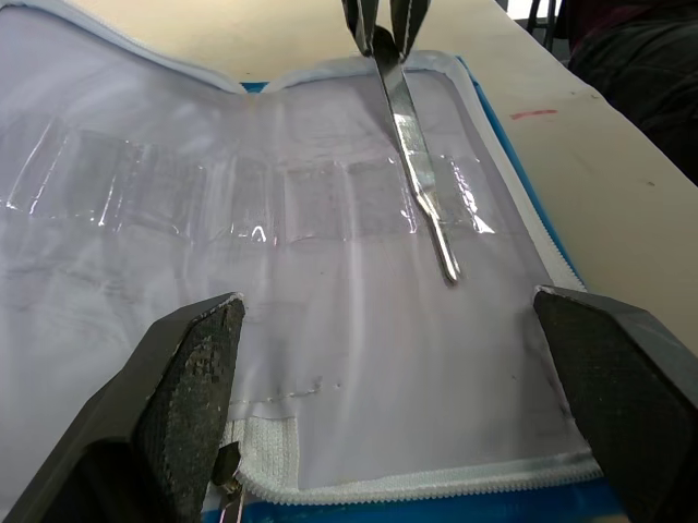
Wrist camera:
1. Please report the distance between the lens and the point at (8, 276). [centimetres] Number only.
9.7
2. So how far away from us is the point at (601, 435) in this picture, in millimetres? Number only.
72
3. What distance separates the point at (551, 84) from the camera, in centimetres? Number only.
20.1
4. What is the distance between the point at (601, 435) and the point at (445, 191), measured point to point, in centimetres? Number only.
7.6
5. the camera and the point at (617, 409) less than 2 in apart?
no
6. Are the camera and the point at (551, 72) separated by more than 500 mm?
no
